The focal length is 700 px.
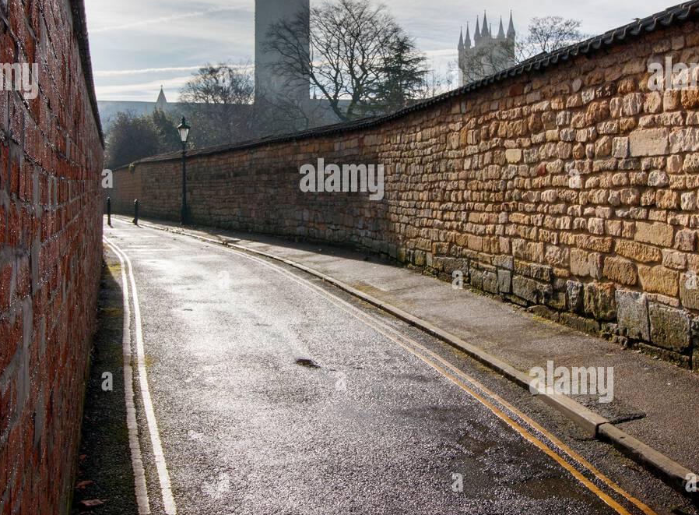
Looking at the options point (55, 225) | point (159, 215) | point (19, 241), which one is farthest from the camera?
point (159, 215)

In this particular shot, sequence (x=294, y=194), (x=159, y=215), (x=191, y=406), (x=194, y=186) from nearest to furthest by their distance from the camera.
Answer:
(x=191, y=406) → (x=294, y=194) → (x=194, y=186) → (x=159, y=215)

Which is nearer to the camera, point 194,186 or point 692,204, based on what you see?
point 692,204

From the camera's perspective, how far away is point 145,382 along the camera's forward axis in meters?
7.43

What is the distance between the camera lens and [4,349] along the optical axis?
1698mm

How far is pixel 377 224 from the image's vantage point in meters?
17.4

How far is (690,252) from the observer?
7.43m

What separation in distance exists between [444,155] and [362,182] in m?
4.78

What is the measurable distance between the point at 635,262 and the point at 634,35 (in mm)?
2682

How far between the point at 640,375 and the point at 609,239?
203 cm

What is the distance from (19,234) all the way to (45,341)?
0.87m

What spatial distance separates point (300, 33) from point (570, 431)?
142 feet

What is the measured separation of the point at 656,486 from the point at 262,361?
4.52m

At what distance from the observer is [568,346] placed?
342 inches

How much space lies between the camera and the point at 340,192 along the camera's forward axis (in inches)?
769

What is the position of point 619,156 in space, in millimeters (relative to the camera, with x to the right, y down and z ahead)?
(3310, -1233, 8502)

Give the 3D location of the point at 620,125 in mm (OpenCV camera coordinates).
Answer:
(3311, -1619, 8456)

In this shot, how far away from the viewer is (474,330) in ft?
31.9

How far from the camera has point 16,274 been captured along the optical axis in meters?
1.92

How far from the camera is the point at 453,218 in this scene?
44.0 feet

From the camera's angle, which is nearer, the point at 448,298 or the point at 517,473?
the point at 517,473

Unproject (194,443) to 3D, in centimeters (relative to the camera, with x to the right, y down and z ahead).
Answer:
(-125, 150, 573)

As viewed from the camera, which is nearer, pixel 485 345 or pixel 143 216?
pixel 485 345
